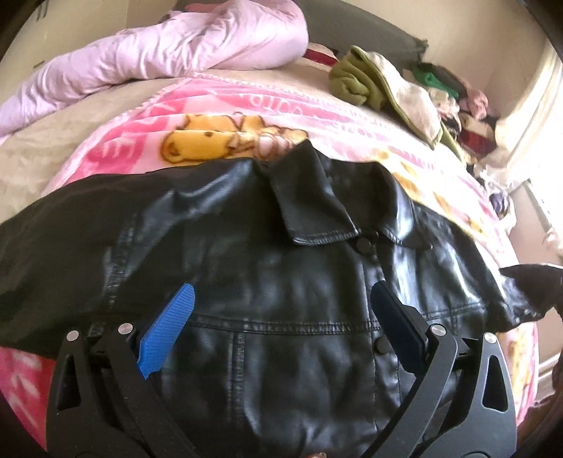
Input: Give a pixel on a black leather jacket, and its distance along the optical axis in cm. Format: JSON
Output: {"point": [282, 282], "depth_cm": 16.5}
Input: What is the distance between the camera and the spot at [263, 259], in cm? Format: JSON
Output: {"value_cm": 17.1}
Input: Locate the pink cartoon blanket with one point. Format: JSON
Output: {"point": [218, 116]}
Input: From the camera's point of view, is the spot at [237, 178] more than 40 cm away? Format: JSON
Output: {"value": false}
